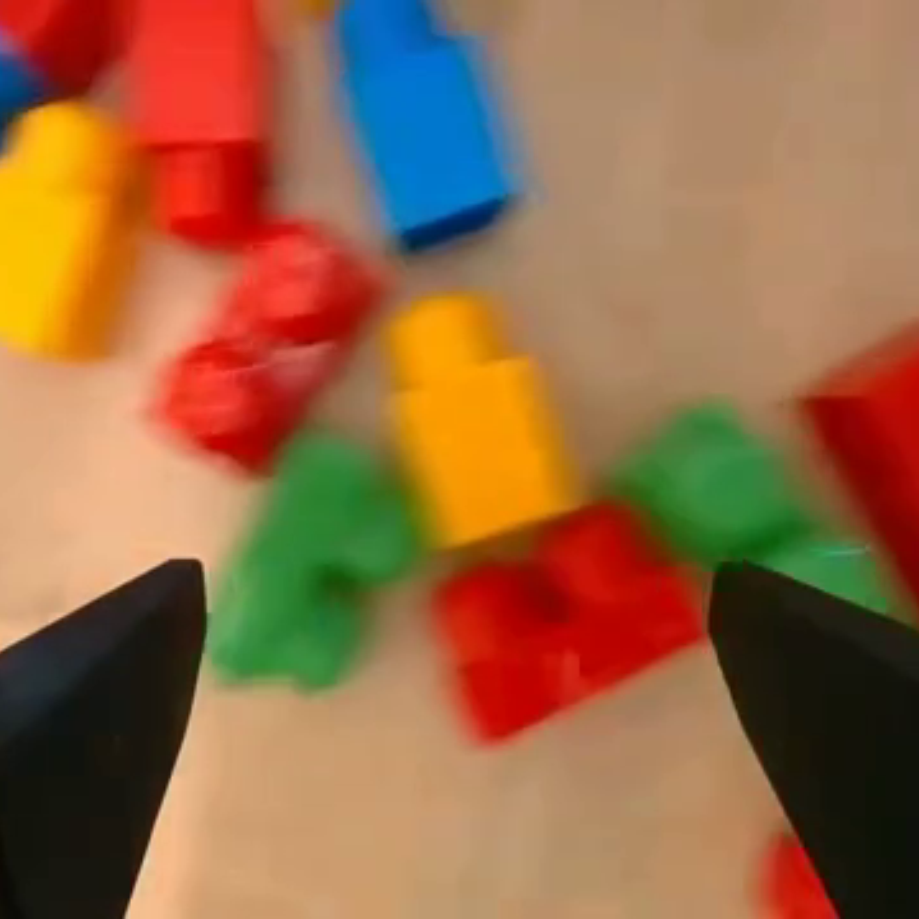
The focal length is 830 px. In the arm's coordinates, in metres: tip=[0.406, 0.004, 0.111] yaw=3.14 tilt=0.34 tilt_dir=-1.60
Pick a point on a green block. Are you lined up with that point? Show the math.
Green block: at (333, 545)
Going straight down, the gripper lands at: (424, 546)
Error right in the image ~ -0.021 m
Error up in the image ~ 0.001 m
Image right, in the arm's axes = (cos(yaw), sin(yaw)) = (cos(3.14), sin(3.14)) = (-1.000, 0.002)
Image up, in the arm's axes = (-sin(yaw), cos(yaw)) = (-0.002, -1.000)
Move = error right * image right + error up * image up = -0.021 * (-1.000, 0.002) + 0.001 * (-0.002, -1.000) = (0.021, -0.001) m
New position = tip + move = (0.406, 0.004) + (0.021, -0.001) = (0.427, 0.003) m
Length of the move = sqrt(0.021**2 + (-0.001)**2) = 0.021 m
Lined up (within 0.02 m)? 0.021 >= 0.02, so no
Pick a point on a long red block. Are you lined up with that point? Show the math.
Long red block: at (560, 624)
Going straight down, the gripper lands at: (424, 546)
Error right in the image ~ 0.032 m
Error up in the image ~ -0.018 m
Image right, in the arm's axes = (cos(yaw), sin(yaw)) = (cos(3.14), sin(3.14)) = (-1.000, 0.002)
Image up, in the arm's axes = (-sin(yaw), cos(yaw)) = (-0.002, -1.000)
Move = error right * image right + error up * image up = 0.032 * (-1.000, 0.002) + (-0.018) * (-0.002, -1.000) = (-0.032, 0.018) m
New position = tip + move = (0.406, 0.004) + (-0.032, 0.018) = (0.374, 0.022) m
Length of the move = sqrt((-0.032)**2 + 0.018**2) = 0.037 m
Lined up (within 0.02 m)? 0.037 >= 0.02, so no
